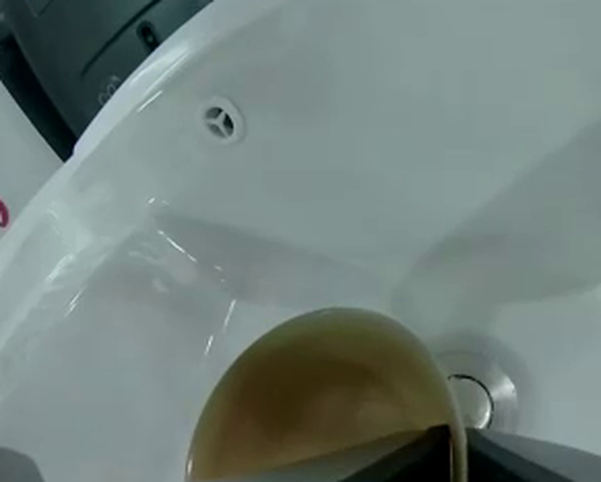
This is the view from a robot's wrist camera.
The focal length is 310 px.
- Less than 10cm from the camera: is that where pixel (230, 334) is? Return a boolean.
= false
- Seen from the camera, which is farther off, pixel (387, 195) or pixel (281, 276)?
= pixel (281, 276)
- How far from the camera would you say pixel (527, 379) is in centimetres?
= 10.3
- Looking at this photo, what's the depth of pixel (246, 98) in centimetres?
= 15.0
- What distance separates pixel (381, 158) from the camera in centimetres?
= 13.1
